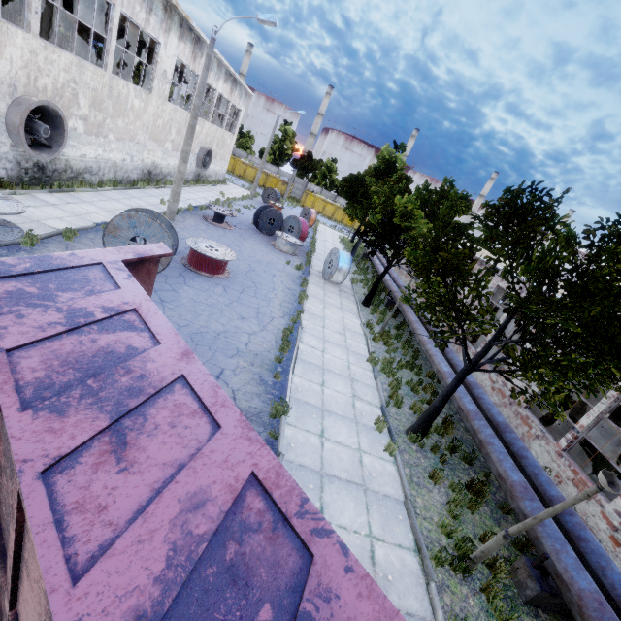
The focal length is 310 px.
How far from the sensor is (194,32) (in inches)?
788

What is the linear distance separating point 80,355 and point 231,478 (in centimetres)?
168

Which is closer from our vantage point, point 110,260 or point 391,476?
point 110,260

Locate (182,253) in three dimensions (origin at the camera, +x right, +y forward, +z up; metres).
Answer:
(-5.62, 13.69, 2.50)

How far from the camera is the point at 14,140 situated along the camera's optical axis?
457 inches

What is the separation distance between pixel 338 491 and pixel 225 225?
18.2 metres

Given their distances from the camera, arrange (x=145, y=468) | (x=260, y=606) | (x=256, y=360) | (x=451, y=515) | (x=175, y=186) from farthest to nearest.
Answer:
(x=175, y=186) → (x=256, y=360) → (x=451, y=515) → (x=145, y=468) → (x=260, y=606)

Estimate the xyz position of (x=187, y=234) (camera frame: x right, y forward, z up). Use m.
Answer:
(-6.40, 16.19, 3.97)

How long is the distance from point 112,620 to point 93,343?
6.87 ft

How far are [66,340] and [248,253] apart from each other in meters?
15.3

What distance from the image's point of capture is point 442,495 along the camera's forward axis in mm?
7438

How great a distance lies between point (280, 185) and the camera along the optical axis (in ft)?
166

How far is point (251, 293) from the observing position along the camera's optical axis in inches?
513

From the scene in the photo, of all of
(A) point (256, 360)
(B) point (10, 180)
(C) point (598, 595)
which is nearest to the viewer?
(C) point (598, 595)

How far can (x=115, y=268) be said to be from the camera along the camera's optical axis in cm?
406

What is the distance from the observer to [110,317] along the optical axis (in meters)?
3.22

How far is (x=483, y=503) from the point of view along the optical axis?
736 centimetres

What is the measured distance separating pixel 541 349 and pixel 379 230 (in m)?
10.1

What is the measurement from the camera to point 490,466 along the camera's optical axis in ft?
25.3

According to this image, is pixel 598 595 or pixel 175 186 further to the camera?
pixel 175 186

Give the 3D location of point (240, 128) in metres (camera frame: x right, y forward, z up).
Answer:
(-12.83, 56.62, 33.18)

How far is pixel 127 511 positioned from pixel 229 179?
4454 centimetres

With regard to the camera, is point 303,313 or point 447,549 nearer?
point 447,549
